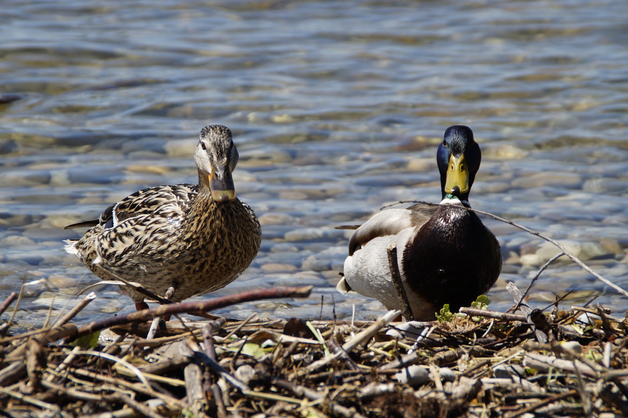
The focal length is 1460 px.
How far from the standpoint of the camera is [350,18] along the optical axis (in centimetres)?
2903

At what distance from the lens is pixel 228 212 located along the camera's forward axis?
9.17 meters

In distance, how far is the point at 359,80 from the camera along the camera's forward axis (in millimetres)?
23297

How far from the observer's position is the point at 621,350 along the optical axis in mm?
6105

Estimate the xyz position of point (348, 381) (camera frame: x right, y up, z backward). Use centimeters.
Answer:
(13, -66, -557)

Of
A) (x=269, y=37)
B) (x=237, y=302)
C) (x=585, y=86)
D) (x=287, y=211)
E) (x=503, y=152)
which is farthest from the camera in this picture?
(x=269, y=37)

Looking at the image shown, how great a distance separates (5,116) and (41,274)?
8293 mm

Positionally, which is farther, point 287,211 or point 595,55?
point 595,55

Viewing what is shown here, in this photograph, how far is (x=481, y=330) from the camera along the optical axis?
7.05 meters

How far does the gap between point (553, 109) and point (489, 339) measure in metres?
14.7

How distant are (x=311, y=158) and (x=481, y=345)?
11.4 meters

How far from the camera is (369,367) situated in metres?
5.93

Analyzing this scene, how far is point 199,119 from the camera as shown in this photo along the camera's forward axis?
791 inches

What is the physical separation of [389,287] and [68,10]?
2123cm

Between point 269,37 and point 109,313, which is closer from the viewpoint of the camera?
point 109,313

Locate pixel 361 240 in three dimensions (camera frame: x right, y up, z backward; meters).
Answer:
(0.33, -0.22, -10.11)

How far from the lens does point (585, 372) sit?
5.37m

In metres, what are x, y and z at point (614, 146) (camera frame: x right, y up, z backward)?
(3.76, 0.78, -18.30)

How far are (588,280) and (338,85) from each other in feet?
36.4

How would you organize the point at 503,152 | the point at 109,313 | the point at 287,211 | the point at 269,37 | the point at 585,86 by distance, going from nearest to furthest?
the point at 109,313 → the point at 287,211 → the point at 503,152 → the point at 585,86 → the point at 269,37

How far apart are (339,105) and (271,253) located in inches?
310

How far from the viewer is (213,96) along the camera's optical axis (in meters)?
21.7

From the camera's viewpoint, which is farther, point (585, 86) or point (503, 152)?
point (585, 86)
